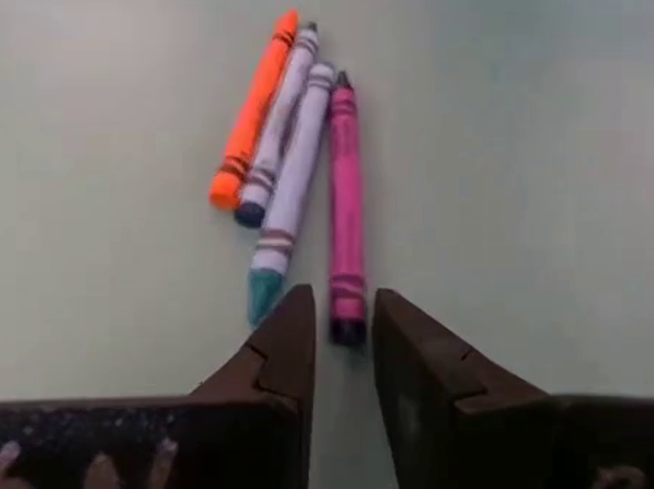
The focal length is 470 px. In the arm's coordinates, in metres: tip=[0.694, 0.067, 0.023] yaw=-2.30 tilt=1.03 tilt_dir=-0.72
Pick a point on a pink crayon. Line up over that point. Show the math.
Pink crayon: at (343, 205)
Spot straight below the gripper: (348, 312)
Offset right in the image ~ 0.000 m
Offset up in the image ~ 0.023 m
Image right, in the arm's axes = (cos(yaw), sin(yaw)) = (cos(-2.30), sin(-2.30)) = (-0.666, -0.746)
Image up, in the arm's axes = (-sin(yaw), cos(yaw)) = (0.746, -0.666)
Move = offset right * image right + offset up * image up = 0.000 * (-0.666, -0.746) + 0.023 * (0.746, -0.666) = (0.017, -0.015) m
New position = tip + move = (0.694, 0.067) + (0.017, -0.015) = (0.711, 0.052) m
Length of the move = sqrt(0.017**2 + (-0.015)**2) = 0.023 m
Already lined up (within 0.02 m)? 0.023 >= 0.02, so no
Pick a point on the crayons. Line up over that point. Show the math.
Crayons: at (293, 171)
Spot straight below the gripper: (348, 312)
Offset right in the image ~ -0.013 m
Offset up in the image ~ 0.034 m
Image right, in the arm's axes = (cos(yaw), sin(yaw)) = (cos(-2.30), sin(-2.30)) = (-0.666, -0.746)
Image up, in the arm's axes = (-sin(yaw), cos(yaw)) = (0.746, -0.666)
Move = offset right * image right + offset up * image up = -0.013 * (-0.666, -0.746) + 0.034 * (0.746, -0.666) = (0.034, -0.013) m
New position = tip + move = (0.694, 0.067) + (0.034, -0.013) = (0.728, 0.054) m
Length of the move = sqrt(0.034**2 + (-0.013)**2) = 0.036 m
Already lined up (within 0.02 m)? 0.036 >= 0.02, so no
